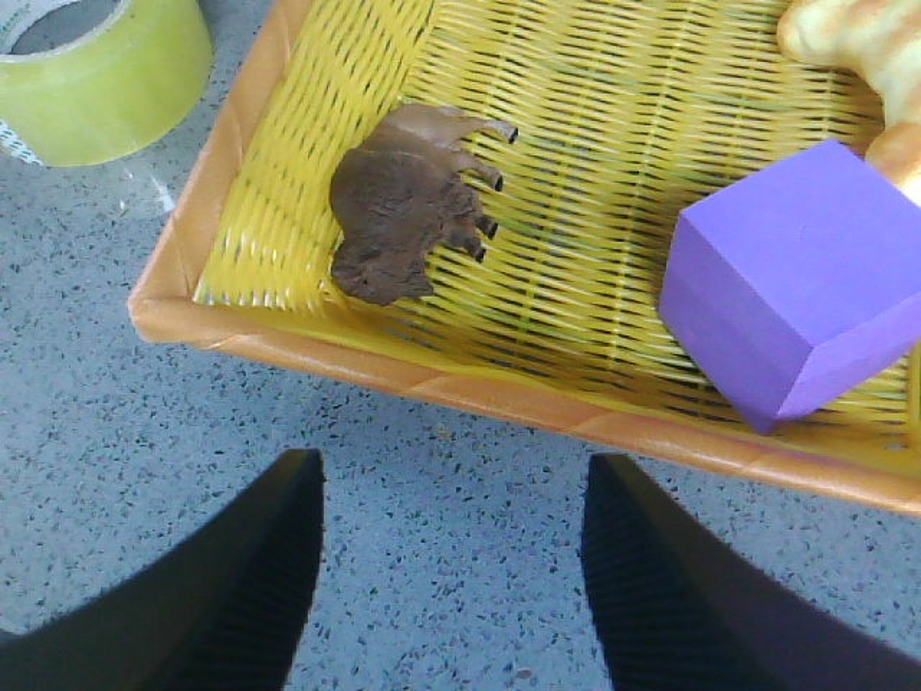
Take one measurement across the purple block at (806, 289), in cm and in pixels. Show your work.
True size ≈ 7.7 cm
Opposite edges: (741, 180), (861, 381)
Size in the image = √((861 - 741)² + (381 - 180)²) = 234 px
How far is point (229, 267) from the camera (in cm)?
21.8
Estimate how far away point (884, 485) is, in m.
0.183
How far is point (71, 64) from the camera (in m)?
0.269
